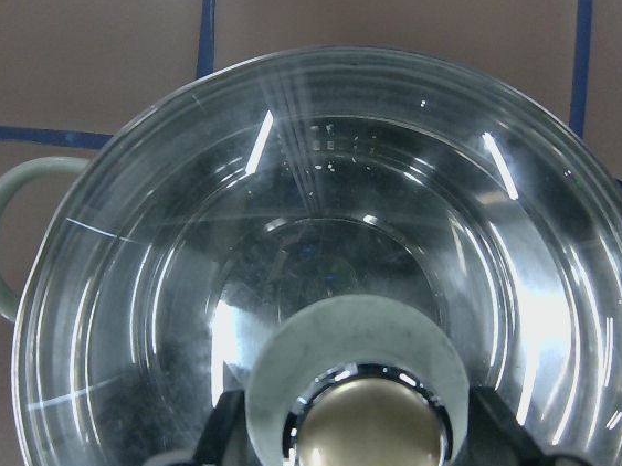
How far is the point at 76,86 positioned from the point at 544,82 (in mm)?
293

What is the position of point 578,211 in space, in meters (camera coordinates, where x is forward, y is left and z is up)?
(0.187, -0.098, 0.008)

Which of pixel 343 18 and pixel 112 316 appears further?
pixel 343 18

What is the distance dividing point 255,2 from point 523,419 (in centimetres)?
27.4

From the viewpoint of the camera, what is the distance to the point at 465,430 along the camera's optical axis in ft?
0.499

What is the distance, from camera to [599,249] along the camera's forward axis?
0.187 meters

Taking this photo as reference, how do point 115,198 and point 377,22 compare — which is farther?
point 377,22

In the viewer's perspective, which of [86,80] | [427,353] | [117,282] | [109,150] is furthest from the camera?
[86,80]

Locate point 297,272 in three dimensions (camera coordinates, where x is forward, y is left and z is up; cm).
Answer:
(22.7, 0.6, -1.7)

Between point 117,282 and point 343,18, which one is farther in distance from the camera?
point 343,18

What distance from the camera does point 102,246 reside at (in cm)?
19.3

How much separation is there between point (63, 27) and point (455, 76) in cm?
25.5

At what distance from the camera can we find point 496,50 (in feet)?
1.061

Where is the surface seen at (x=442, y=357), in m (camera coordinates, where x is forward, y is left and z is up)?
(0.154, -0.039, -0.037)

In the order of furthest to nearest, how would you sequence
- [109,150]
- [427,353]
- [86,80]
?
[86,80], [109,150], [427,353]

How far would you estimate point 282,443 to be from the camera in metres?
0.135

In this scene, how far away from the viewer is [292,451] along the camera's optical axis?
13.2cm

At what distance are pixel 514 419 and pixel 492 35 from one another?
26.7cm

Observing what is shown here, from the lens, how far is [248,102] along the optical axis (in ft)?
0.608

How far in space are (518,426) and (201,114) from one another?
0.140 meters

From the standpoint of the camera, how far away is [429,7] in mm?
321

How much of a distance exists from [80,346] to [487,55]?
0.283 metres

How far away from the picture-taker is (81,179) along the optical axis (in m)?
0.179
